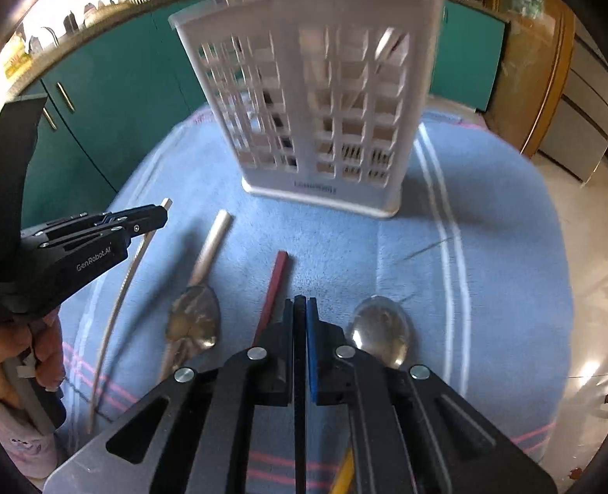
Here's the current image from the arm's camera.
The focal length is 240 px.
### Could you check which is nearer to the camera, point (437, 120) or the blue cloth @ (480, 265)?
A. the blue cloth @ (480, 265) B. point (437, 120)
A

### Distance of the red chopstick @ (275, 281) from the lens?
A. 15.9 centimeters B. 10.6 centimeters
A

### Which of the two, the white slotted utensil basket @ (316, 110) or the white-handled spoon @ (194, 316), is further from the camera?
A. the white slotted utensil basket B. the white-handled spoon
B

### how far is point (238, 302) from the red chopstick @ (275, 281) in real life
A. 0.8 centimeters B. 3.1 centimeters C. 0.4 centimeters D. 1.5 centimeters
B

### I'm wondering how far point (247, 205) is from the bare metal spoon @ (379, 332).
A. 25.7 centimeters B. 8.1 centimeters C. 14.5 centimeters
C

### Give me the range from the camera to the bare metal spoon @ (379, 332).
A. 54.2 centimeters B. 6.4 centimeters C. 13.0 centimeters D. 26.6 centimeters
C

